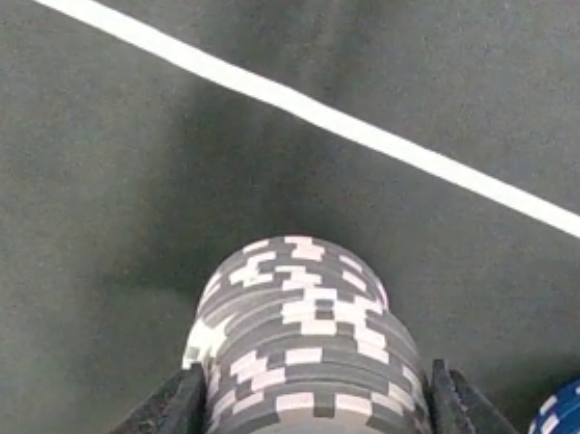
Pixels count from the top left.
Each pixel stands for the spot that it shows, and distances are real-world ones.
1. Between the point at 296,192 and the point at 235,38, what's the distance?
32 mm
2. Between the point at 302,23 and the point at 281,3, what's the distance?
5 mm
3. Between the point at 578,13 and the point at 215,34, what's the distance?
64 mm
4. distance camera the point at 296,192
161 mm
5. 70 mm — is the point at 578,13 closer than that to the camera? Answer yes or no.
no
